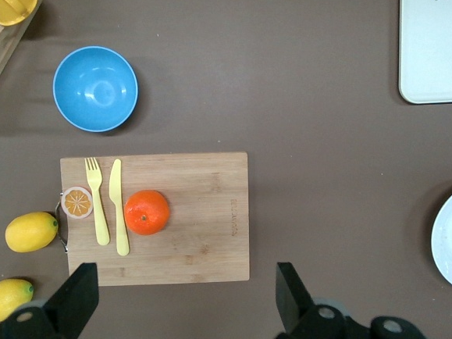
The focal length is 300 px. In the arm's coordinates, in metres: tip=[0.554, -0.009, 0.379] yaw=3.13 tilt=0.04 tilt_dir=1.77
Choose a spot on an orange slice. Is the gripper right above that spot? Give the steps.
Orange slice: at (76, 201)
Going straight down, the gripper lands at: (199, 164)
Gap right in the picture ≈ -0.218 m
Gap up in the picture ≈ -0.063 m
Picture right, in the arm's axes = (cos(yaw), sin(yaw)) = (cos(3.13), sin(3.13)) = (-1.000, 0.012)
Picture up, in the arm's axes = (-sin(yaw), cos(yaw)) = (-0.012, -1.000)
Move = gap right × picture right + gap up × picture up = -0.218 × (-1.000, 0.012) + (-0.063) × (-0.012, -1.000) = (0.219, 0.060) m
New position = tip + move = (0.554, -0.009) + (0.219, 0.060) = (0.773, 0.051) m
Length of the move = √(0.219² + 0.060²) = 0.227 m
Lined up (within 0.02 m)? 0.227 ≥ 0.02, so no
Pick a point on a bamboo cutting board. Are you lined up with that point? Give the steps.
Bamboo cutting board: at (201, 245)
Going straight down, the gripper lands at: (199, 164)
Gap right in the picture ≈ 0.001 m
Gap up in the picture ≈ -0.149 m
Picture right, in the arm's axes = (cos(yaw), sin(yaw)) = (cos(3.13), sin(3.13)) = (-1.000, 0.012)
Picture up, in the arm's axes = (-sin(yaw), cos(yaw)) = (-0.012, -1.000)
Move = gap right × picture right + gap up × picture up = 0.001 × (-1.000, 0.012) + (-0.149) × (-0.012, -1.000) = (0.001, 0.149) m
New position = tip + move = (0.554, -0.009) + (0.001, 0.149) = (0.555, 0.140) m
Length of the move = √(0.001² + 0.149²) = 0.149 m
Lined up (within 0.02 m)? 0.149 ≥ 0.02, so no
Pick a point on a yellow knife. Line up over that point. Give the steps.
Yellow knife: at (115, 179)
Going straight down, the gripper lands at: (199, 164)
Gap right in the picture ≈ -0.150 m
Gap up in the picture ≈ -0.024 m
Picture right, in the arm's axes = (cos(yaw), sin(yaw)) = (cos(3.13), sin(3.13)) = (-1.000, 0.012)
Picture up, in the arm's axes = (-sin(yaw), cos(yaw)) = (-0.012, -1.000)
Move = gap right × picture right + gap up × picture up = -0.150 × (-1.000, 0.012) + (-0.024) × (-0.012, -1.000) = (0.150, 0.022) m
New position = tip + move = (0.554, -0.009) + (0.150, 0.022) = (0.704, 0.013) m
Length of the move = √(0.150² + 0.022²) = 0.152 m
Lined up before the move (within 0.02 m)? 0.152 ≥ 0.02, so no
